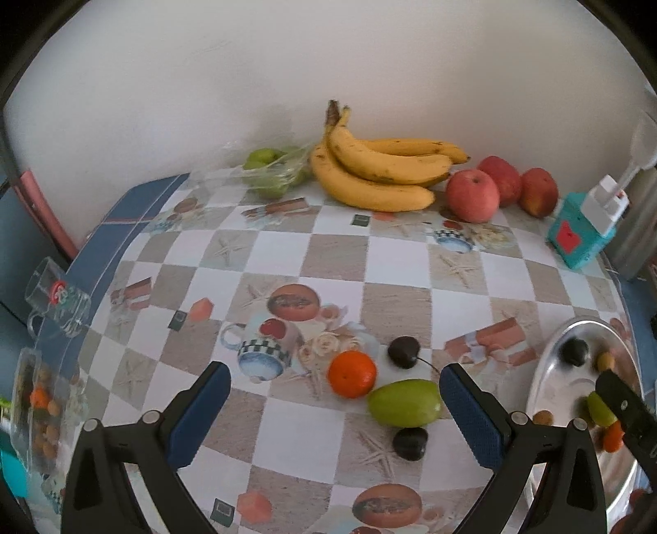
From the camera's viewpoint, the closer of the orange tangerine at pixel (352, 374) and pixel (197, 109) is the orange tangerine at pixel (352, 374).
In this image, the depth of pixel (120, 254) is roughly 12.7 in.
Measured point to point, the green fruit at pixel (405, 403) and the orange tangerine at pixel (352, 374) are 1.7 in apart.
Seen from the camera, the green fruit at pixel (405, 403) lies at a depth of 6.1 in.
